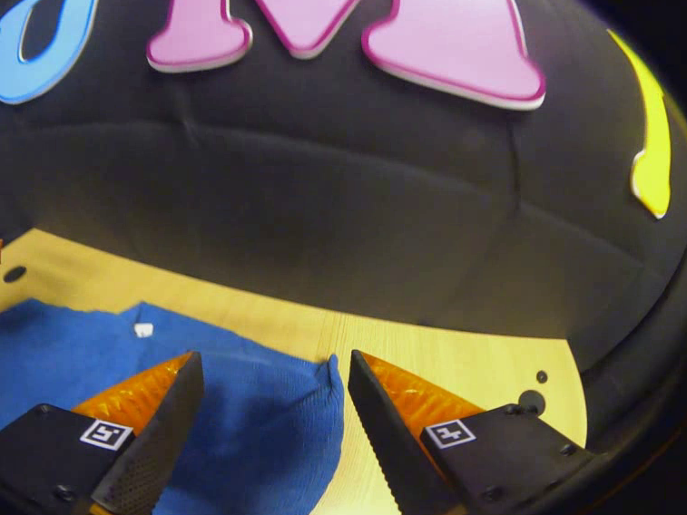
Ranking the small white tag @ (143, 330) and the table @ (419, 354) by depth, the farther comes out as the table.
In this photo, of the spot at pixel (107, 215) and the garment @ (56, 364), the more distant one is the spot at pixel (107, 215).
The distance from the camera to the spot at pixel (446, 227) is 29 centimeters.
In camera coordinates, the spot at pixel (62, 419) has a depth of 4 centimeters.
Relative to the camera, the spot at pixel (442, 255) sits at a depth of 31 centimeters.
